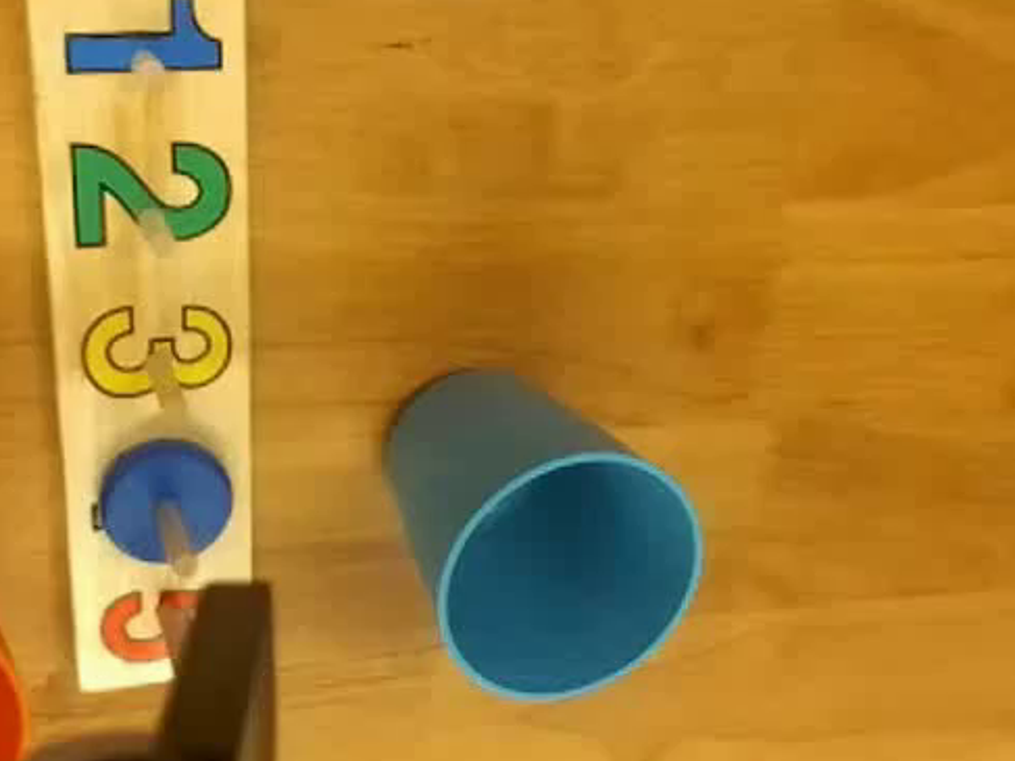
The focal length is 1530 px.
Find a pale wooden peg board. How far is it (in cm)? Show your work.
Location: (149, 149)
Edges: (49, 325), (249, 322)
Size in pixels = √((249 - 49)² + (325 - 322)²) = 200 px
True size ≈ 5.5 cm
Depth = focal length × true size / size in pixels = 1530 × 5.5 / 200 = 42.1 cm
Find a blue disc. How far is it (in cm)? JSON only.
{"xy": [159, 480], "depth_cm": 43.3}
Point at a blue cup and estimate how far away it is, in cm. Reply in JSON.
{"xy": [567, 574], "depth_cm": 46.2}
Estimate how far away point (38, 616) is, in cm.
46.2
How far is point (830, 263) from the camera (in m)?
0.491
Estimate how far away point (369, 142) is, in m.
0.426
